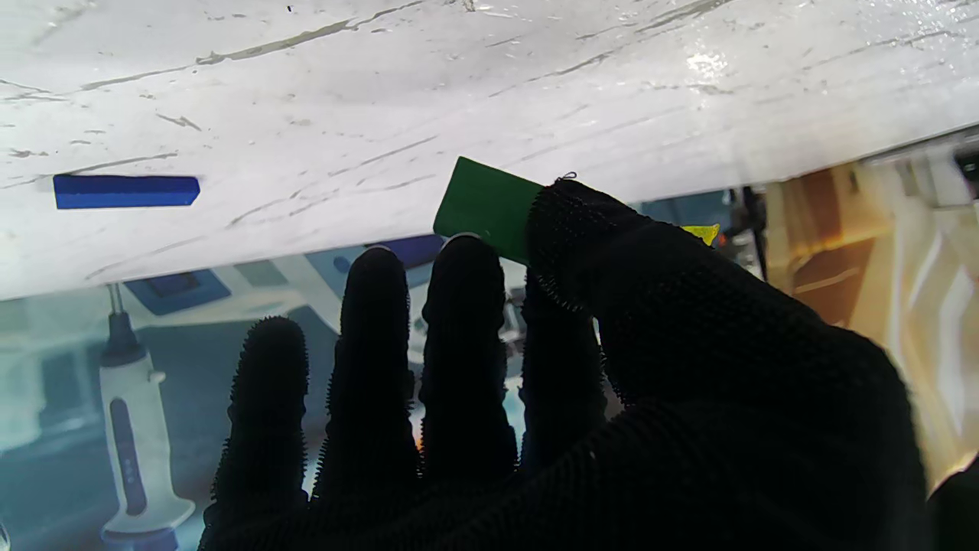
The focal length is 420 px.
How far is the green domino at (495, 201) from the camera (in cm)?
10.8
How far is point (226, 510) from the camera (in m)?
0.10
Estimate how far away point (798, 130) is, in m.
0.32
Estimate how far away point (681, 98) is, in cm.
19.4
